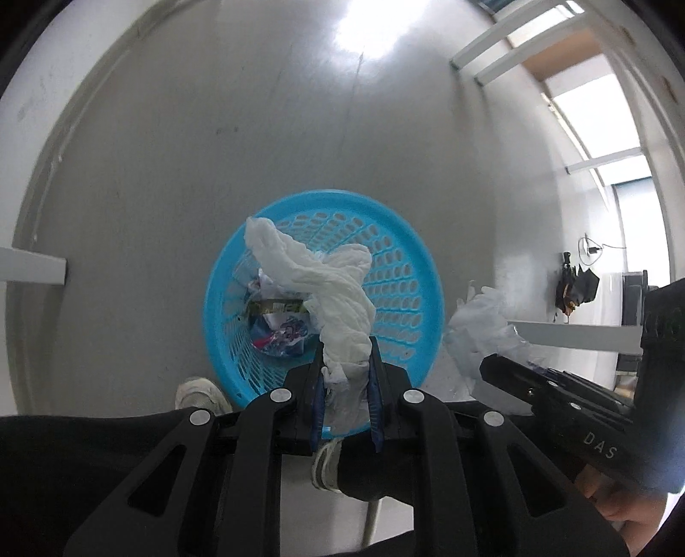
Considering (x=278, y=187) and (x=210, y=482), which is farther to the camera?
(x=278, y=187)

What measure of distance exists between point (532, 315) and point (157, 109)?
4.128ft

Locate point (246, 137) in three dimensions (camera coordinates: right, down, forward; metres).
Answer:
(-0.199, -0.296, 0.449)

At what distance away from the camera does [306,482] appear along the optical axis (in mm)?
404

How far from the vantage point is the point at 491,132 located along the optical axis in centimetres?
74.9

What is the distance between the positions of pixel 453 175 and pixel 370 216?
0.505 m

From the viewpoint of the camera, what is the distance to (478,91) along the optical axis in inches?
29.89

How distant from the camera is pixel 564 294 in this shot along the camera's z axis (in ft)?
2.679

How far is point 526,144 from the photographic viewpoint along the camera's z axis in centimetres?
86.5

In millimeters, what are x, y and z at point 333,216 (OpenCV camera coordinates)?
(-12, -76, 288)

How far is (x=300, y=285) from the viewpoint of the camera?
0.395ft

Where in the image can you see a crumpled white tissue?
(326, 274)

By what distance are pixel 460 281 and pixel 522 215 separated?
0.446m

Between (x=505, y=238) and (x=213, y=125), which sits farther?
(x=505, y=238)

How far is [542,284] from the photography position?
0.814 metres

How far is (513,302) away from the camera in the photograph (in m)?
0.721

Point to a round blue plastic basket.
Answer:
(411, 274)

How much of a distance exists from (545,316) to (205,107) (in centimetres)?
127.0

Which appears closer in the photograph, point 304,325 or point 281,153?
point 304,325
